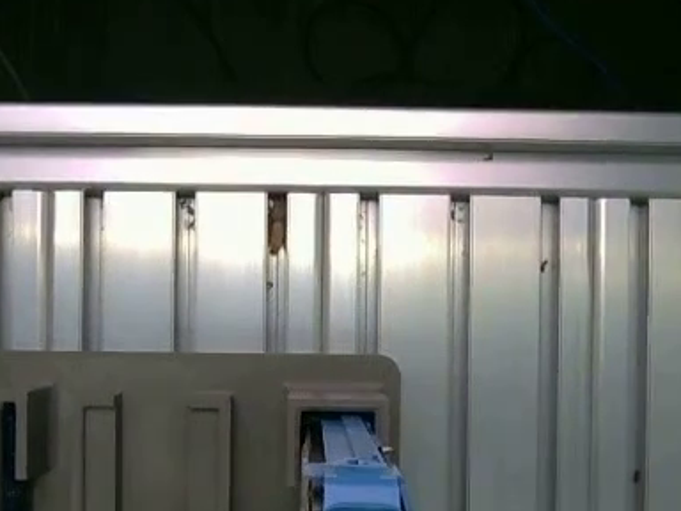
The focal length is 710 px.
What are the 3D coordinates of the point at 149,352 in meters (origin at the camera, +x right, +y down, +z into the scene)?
(-0.083, 0.042, 0.300)

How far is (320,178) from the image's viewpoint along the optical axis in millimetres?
313

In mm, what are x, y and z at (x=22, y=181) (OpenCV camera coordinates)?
(-139, -32, 306)

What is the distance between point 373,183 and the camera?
31.4 cm

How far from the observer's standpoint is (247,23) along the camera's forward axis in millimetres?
1176

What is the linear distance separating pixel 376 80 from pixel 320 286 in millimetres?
919

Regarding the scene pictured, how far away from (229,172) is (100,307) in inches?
3.21

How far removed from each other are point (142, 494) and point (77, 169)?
143mm

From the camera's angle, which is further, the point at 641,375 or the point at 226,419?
the point at 641,375

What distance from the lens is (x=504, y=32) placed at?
119.3 centimetres

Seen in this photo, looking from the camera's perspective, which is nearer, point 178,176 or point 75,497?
point 75,497

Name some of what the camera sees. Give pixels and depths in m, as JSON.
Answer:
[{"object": "table", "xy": [642, 424], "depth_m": 0.313}]

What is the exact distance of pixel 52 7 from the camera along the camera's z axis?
3.828 feet

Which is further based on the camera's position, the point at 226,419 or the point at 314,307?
the point at 314,307

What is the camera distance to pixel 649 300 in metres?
0.315

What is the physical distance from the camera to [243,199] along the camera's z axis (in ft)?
1.018

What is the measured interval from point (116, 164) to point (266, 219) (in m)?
0.070

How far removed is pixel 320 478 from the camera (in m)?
0.161
